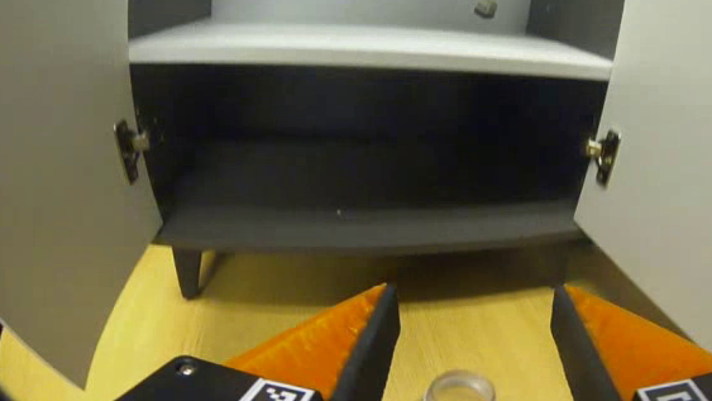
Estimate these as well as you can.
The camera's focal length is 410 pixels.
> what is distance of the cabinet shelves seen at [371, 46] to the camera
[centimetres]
29.5 cm.
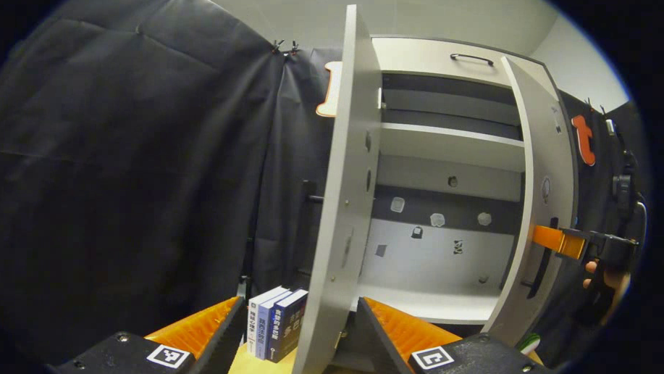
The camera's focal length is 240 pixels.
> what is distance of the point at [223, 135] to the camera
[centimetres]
58.9 cm.
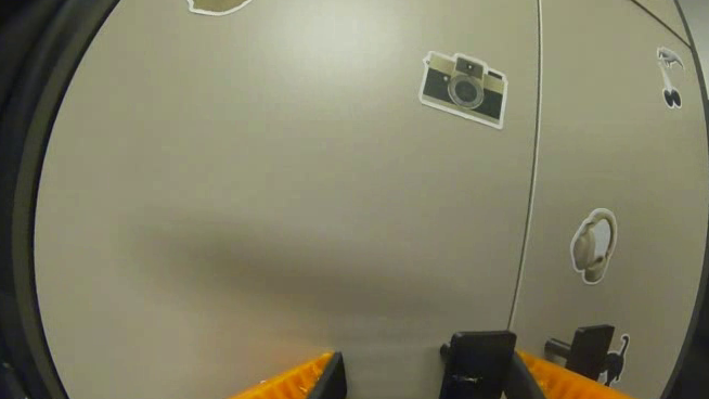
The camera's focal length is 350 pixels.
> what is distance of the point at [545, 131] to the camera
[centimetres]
16.5 cm.
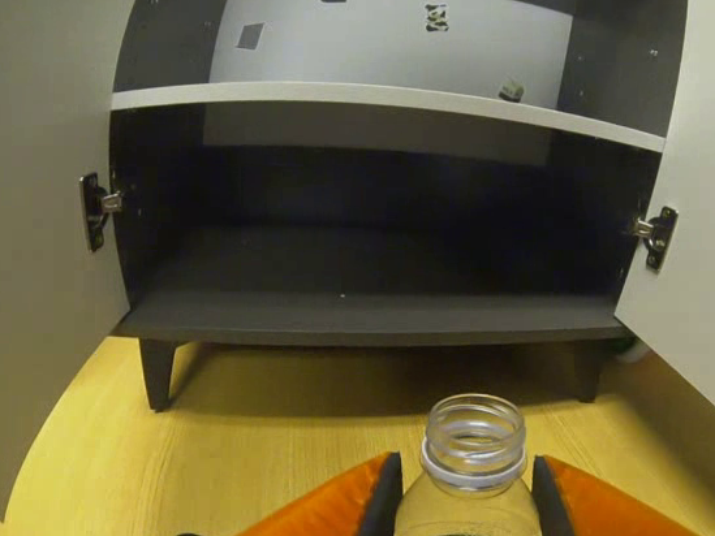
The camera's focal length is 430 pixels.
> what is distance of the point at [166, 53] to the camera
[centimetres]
32.8 cm.
